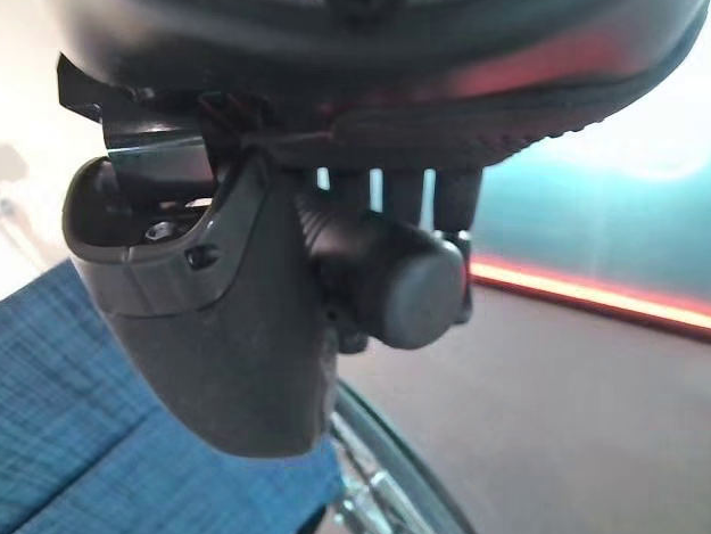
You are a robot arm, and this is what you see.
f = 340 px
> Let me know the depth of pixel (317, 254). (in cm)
around 8.3 cm
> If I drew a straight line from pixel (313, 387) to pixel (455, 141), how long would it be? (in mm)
around 62 mm
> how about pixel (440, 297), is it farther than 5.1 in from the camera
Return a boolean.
false
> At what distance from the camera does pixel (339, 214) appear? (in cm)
around 8.5 cm
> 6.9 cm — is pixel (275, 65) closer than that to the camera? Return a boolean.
true
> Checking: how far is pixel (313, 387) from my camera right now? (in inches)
around 3.2 in
